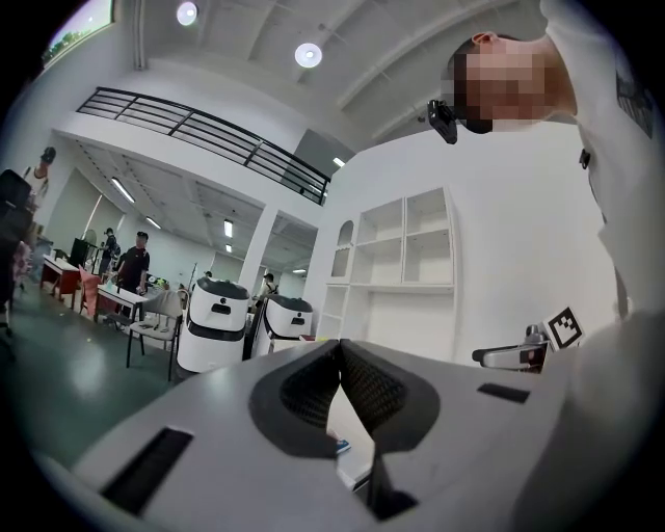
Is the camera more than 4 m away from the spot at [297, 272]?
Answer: yes
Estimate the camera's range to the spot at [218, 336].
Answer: approx. 1.10 m
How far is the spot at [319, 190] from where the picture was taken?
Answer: approx. 3.03 m
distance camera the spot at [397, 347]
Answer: approx. 1.02 m
